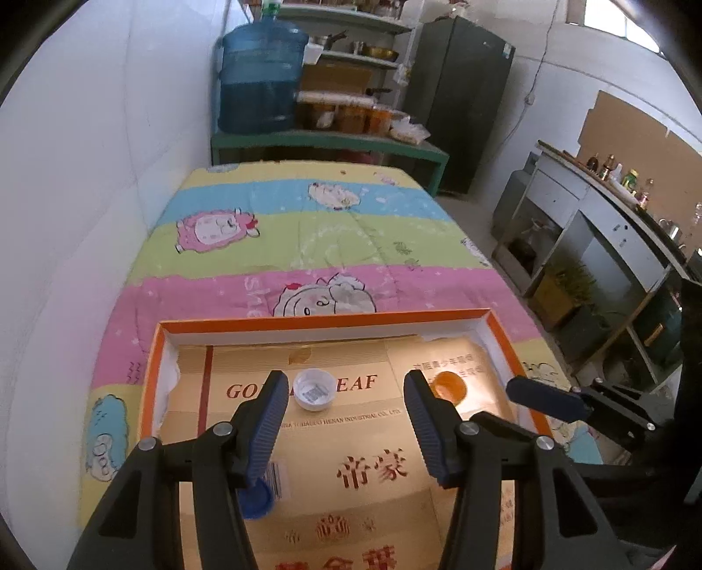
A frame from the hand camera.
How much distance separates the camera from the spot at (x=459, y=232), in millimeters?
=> 420
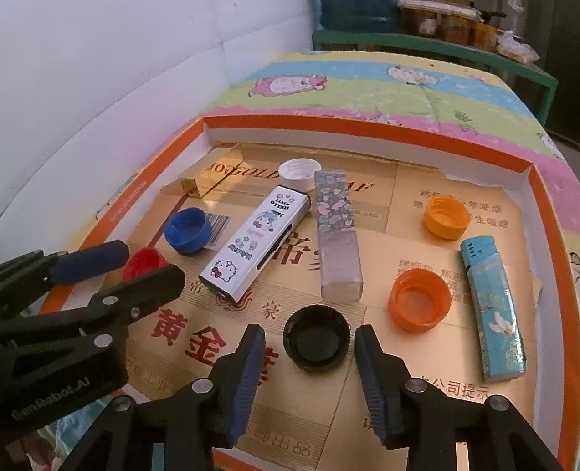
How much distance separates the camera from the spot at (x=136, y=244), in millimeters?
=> 185
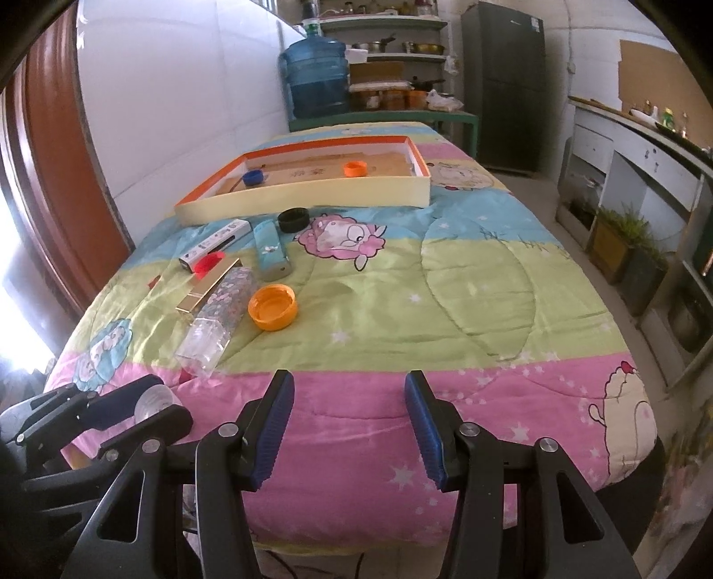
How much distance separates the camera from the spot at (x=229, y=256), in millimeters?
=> 231
